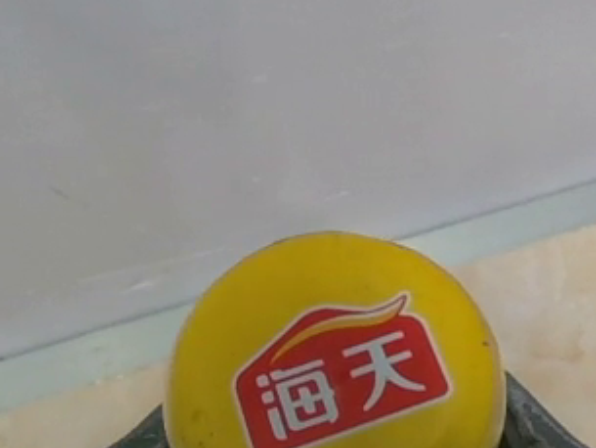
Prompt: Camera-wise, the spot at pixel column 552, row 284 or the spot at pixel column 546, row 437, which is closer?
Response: The spot at pixel column 546, row 437

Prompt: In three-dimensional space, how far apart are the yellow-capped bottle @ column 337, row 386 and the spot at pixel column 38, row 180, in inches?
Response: 6.9 inches

